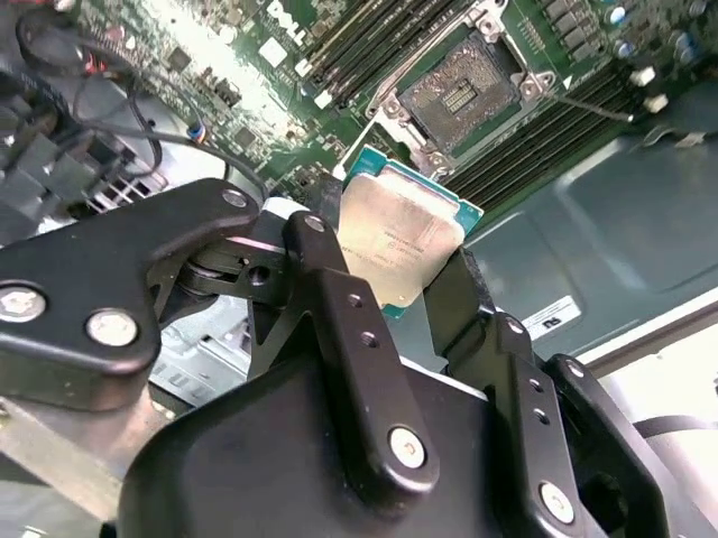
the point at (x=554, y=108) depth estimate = 281 millimeters.
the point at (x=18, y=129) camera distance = 218 millimeters.
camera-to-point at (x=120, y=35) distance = 261 millimeters.
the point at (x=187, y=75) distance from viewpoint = 274 millimeters.
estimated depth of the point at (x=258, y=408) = 65 millimeters.
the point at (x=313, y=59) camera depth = 261 millimeters.
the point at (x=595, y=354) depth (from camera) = 199 millimeters.
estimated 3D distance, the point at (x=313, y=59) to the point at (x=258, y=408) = 243 millimeters.
